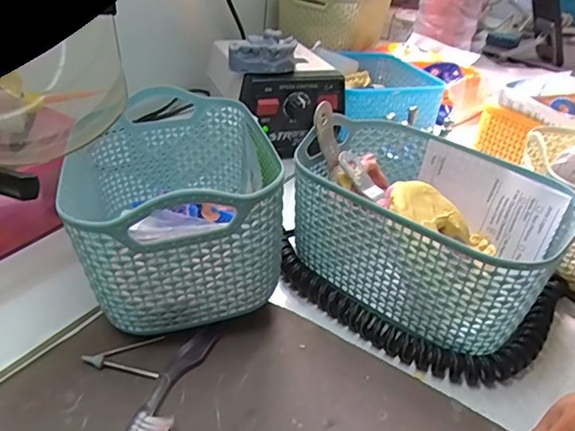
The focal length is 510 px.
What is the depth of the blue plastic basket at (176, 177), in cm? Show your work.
Opposite edges: (169, 86), (169, 333)
True size ≈ 15.8 cm
Apparent size = 333 - 86 = 247 px
Distance from the camera = focal length · true size / apparent size = 510 · 15.8 / 247 = 32.6 cm
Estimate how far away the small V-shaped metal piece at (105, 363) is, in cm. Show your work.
Opposite edges: (80, 358), (164, 337)
True size ≈ 4.7 cm
Apparent size = √((164 - 80)² + (358 - 337)²) = 87 px
Distance from the camera = focal length · true size / apparent size = 510 · 4.7 / 87 = 27.6 cm
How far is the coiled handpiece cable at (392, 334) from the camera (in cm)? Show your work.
Opposite edges: (281, 251), (574, 301)
True size ≈ 18.8 cm
Apparent size = √((574 - 281)² + (301 - 251)²) = 297 px
Distance from the camera = focal length · true size / apparent size = 510 · 18.8 / 297 = 32.3 cm
